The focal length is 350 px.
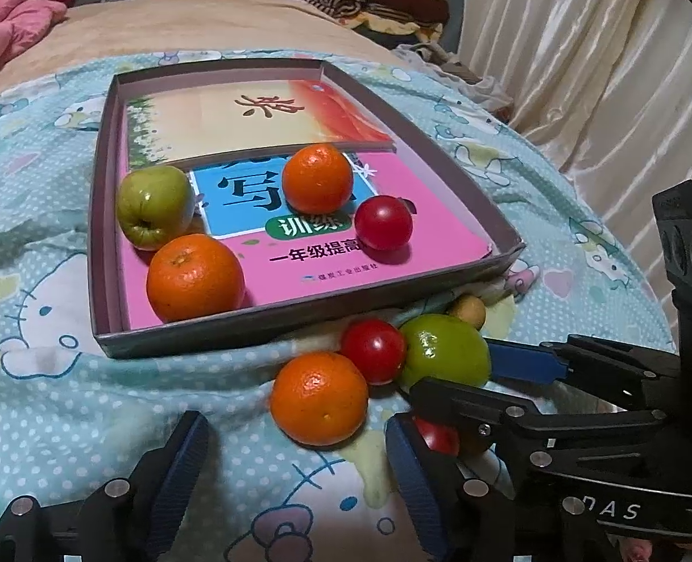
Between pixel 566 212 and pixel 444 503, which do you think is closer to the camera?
pixel 444 503

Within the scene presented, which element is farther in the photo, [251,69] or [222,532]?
[251,69]

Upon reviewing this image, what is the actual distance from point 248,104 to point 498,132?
338 mm

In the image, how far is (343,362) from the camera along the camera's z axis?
131mm

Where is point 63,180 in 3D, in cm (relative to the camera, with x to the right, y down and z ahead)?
(-17.0, -7.0, 16.0)

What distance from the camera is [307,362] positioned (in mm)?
128

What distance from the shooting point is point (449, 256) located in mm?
207

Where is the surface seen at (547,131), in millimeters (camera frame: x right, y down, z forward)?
(834, -632, 1178)

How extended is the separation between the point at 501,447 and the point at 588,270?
0.847 ft

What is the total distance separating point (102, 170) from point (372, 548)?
0.23 metres

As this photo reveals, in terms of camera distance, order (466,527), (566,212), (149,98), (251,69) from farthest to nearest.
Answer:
1. (566,212)
2. (251,69)
3. (149,98)
4. (466,527)

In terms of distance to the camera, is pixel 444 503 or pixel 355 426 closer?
pixel 444 503

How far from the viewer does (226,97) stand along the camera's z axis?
267 millimetres

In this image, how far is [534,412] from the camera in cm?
10.6

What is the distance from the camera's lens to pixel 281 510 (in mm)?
108

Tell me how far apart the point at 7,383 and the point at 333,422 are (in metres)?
0.13

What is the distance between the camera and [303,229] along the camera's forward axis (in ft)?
0.63

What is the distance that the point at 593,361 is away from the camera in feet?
0.46

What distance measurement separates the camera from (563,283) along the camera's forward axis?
246 millimetres

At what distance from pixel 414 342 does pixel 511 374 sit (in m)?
0.07

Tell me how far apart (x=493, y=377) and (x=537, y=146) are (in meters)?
1.45

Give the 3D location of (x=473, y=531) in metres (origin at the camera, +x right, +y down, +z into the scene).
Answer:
(0.031, 0.053, 0.060)

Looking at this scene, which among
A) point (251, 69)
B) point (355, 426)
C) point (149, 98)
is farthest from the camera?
point (251, 69)
